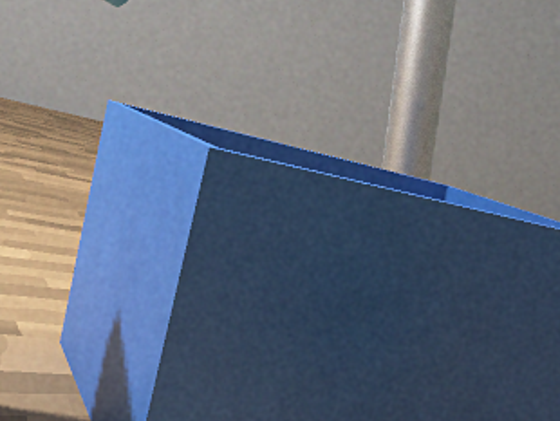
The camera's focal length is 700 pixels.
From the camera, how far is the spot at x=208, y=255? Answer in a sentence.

The z-distance from the camera to the spot at x=208, y=255 is 39.8 centimetres.

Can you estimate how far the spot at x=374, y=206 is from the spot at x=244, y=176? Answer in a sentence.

In the real scene, the spot at x=244, y=176 and the spot at x=374, y=206 are separated by 9.0 centimetres, point to point.

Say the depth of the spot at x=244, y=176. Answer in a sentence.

Looking through the camera, the spot at x=244, y=176 is about 39.6 centimetres away.

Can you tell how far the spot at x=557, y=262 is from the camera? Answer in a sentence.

Relative to the camera, the spot at x=557, y=262 sits at a depth of 51.7 centimetres.

